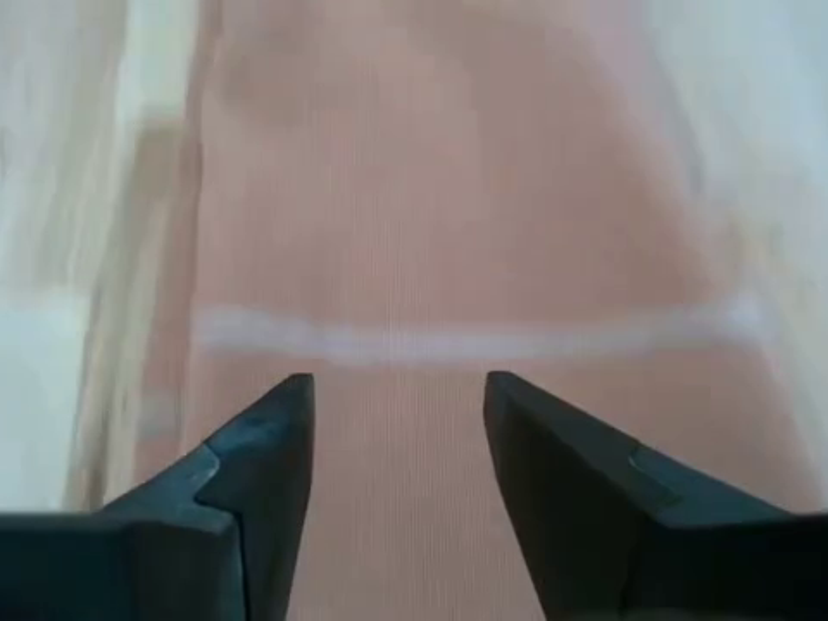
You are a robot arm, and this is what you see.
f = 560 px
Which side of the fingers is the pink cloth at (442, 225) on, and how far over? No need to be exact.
Right: 2 cm.
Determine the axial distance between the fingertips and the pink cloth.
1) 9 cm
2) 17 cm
1
